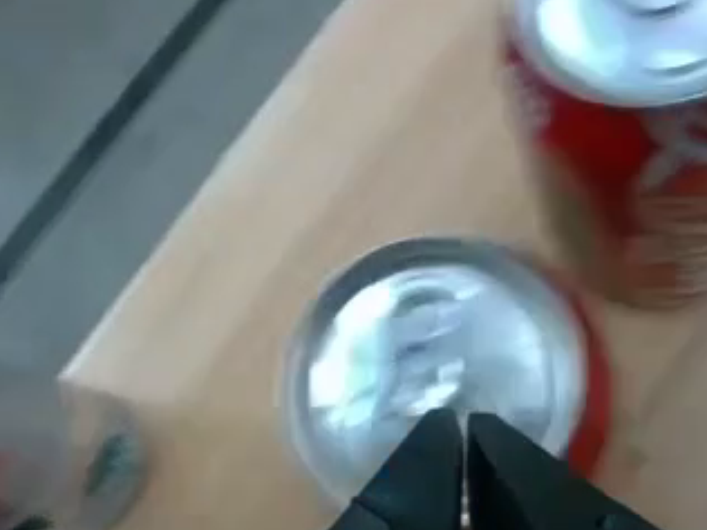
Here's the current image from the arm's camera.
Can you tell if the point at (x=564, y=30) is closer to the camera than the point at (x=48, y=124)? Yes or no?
Yes.
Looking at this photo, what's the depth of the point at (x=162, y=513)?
I'd estimate 275 mm.
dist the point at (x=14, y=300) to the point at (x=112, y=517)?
That's roughly 1449 mm.
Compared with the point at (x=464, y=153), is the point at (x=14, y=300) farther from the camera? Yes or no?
Yes.
